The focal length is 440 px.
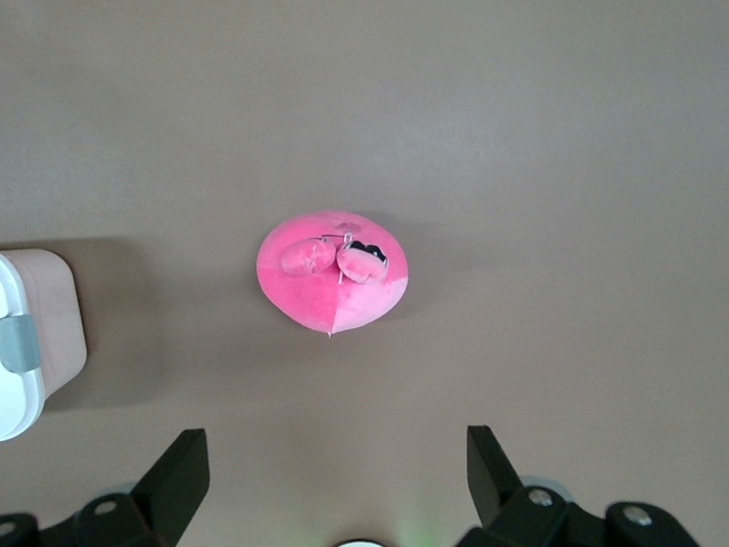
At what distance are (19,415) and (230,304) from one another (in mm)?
273

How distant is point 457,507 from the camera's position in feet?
2.301

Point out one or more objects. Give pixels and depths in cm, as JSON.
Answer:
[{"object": "toy", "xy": [332, 269], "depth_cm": 47.6}]

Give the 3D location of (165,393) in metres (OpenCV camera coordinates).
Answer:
(-0.306, 0.180, 0.666)

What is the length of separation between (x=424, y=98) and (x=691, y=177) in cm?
39.3

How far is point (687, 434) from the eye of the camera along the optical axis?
0.679 meters

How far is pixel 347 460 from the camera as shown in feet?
2.253

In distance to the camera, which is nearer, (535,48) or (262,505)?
(535,48)

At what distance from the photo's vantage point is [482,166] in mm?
610

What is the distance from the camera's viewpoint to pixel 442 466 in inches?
27.13

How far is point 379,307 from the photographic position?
1.739 feet

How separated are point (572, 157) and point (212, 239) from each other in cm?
51.8

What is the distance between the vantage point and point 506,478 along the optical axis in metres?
0.114

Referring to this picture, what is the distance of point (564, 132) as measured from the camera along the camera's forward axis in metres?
0.603

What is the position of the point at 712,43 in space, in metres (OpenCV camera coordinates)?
(0.459, -0.308, 0.583)

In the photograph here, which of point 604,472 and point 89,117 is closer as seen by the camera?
point 89,117

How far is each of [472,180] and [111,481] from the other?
2.366ft

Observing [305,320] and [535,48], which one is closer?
[305,320]
